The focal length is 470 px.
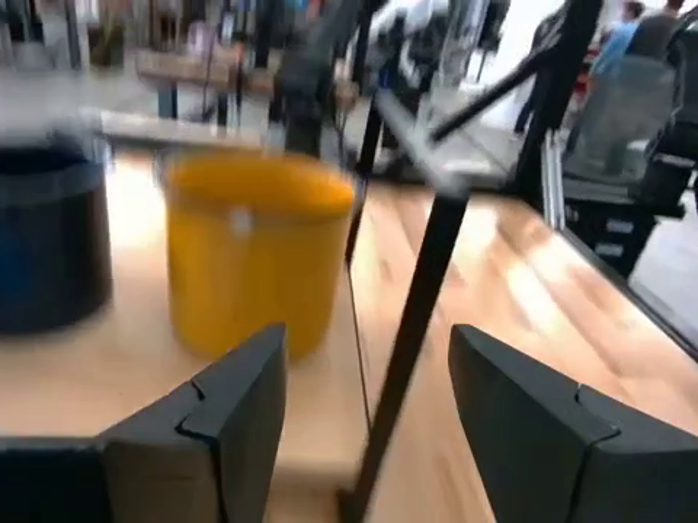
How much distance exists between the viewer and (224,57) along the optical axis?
1.743 m

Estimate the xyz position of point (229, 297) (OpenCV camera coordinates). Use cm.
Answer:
(-6.3, 1.9, 24.5)

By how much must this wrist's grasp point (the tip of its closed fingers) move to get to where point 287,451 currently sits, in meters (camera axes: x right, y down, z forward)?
(-0.036, 0.069, 0.108)

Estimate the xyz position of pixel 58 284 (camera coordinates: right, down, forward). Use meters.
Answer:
(-0.154, 0.012, 0.244)

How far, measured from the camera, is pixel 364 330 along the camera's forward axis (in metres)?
0.362

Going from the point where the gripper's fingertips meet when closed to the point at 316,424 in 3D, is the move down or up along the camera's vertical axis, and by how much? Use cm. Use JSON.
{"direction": "down", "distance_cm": 6.1}

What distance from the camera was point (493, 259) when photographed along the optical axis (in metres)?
0.534

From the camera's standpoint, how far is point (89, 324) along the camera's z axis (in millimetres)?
258

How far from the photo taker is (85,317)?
0.863 feet

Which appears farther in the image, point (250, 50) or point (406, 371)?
point (250, 50)

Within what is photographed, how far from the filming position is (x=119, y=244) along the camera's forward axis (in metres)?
0.407

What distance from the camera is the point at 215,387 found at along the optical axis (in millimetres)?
73

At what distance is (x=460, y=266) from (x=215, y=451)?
1.522 ft

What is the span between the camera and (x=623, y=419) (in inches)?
2.52

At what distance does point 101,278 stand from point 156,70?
1616mm

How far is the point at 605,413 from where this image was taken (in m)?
0.065

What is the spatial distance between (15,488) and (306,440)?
201mm

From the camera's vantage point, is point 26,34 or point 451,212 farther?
point 26,34

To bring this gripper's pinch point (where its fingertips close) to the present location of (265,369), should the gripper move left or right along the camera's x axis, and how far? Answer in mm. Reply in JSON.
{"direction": "left", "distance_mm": 22}

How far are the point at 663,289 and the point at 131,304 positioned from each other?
2.699m

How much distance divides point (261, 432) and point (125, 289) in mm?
249

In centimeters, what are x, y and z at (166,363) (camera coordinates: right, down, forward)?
(-9.6, 5.4, 24.5)

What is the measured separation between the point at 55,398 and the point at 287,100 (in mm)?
552

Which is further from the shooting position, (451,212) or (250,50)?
(250,50)

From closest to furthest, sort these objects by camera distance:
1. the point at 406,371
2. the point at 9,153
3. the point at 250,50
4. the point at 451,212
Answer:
the point at 451,212
the point at 406,371
the point at 9,153
the point at 250,50

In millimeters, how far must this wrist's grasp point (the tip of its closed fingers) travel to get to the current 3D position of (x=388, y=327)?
262

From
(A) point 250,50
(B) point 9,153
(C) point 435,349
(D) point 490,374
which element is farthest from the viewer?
(A) point 250,50
